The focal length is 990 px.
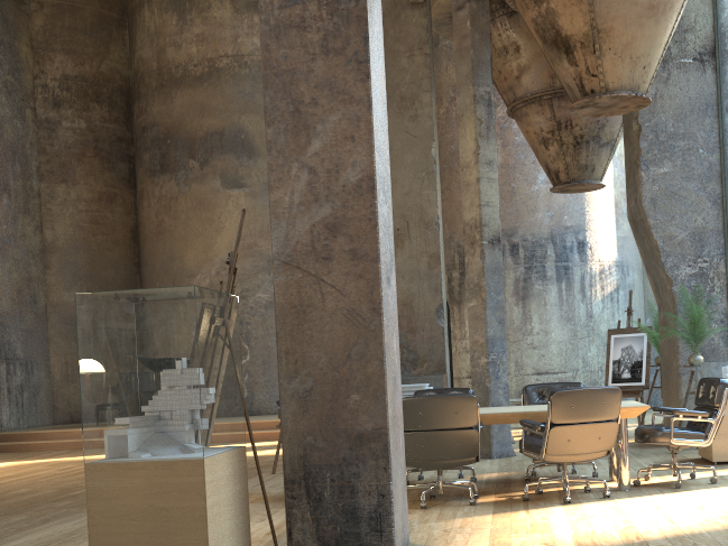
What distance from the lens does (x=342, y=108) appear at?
5.63 metres

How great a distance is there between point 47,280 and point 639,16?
14.3 metres

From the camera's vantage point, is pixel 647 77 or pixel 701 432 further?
pixel 647 77

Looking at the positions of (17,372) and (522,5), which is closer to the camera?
(522,5)

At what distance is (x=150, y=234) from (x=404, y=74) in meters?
9.47

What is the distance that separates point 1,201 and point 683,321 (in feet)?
43.3

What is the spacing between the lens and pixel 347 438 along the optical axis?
5.46m

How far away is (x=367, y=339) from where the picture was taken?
549cm

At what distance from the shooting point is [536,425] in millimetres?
7434

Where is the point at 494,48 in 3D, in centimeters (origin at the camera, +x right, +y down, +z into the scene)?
(188, -321, 1455)

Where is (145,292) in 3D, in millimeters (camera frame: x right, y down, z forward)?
(-8424, 780, 38552)

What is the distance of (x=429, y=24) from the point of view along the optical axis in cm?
1278

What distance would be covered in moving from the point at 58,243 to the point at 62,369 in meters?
2.56

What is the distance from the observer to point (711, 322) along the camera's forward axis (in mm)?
11412

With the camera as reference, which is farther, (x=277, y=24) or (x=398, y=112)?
(x=398, y=112)

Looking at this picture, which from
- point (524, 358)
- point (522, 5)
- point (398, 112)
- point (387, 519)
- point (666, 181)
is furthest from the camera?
point (524, 358)

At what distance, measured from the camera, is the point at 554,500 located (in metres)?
7.56

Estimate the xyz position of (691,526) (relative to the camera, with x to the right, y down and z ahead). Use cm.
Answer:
(208, 161, 606)

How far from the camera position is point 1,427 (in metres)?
18.1

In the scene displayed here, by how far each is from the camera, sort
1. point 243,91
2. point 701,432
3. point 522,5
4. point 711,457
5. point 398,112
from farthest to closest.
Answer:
point 243,91, point 398,112, point 522,5, point 711,457, point 701,432

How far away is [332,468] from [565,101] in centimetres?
983

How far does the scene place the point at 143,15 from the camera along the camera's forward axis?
21.0m

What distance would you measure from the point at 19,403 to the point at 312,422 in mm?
14792
